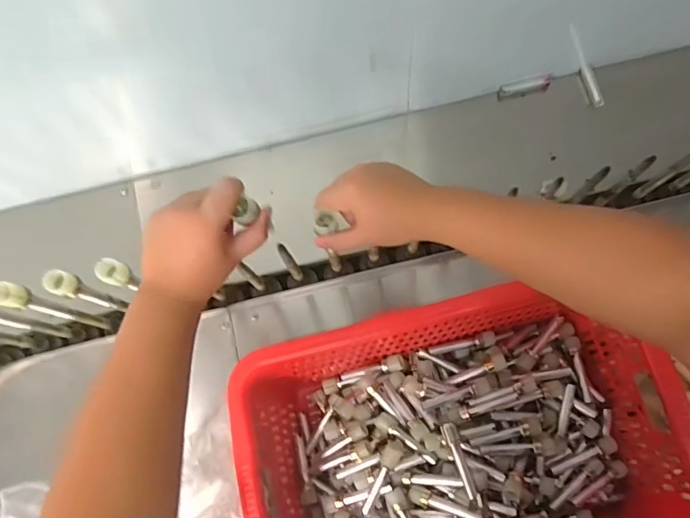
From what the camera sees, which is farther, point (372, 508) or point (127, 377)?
point (372, 508)

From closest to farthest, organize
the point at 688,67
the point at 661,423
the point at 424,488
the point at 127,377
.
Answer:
the point at 127,377
the point at 661,423
the point at 424,488
the point at 688,67

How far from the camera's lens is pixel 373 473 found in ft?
2.093

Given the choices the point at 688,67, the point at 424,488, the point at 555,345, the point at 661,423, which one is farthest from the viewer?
the point at 688,67

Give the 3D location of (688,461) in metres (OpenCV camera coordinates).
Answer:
(0.387, 0.227, 0.518)

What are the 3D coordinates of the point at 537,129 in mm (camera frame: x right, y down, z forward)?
(271, -178, 707)

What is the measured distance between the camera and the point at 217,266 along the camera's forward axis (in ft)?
1.368

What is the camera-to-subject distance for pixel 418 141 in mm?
756

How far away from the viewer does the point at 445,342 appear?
27.56 inches

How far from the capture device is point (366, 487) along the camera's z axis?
624mm

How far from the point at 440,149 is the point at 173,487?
0.580 meters

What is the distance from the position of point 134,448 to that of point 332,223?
0.847 ft

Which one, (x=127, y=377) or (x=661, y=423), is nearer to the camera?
(x=127, y=377)

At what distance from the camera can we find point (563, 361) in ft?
2.244

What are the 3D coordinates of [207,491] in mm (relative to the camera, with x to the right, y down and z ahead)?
(-161, 271, 555)

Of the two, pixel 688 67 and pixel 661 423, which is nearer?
pixel 661 423

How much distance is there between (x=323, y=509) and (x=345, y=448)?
87 millimetres

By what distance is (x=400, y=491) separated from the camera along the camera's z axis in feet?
2.055

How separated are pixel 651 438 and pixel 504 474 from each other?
0.184 metres

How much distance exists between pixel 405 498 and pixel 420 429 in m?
0.091

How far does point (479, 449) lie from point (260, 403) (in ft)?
0.985

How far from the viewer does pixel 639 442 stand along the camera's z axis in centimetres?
61.6

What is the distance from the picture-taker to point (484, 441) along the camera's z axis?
2.044 ft
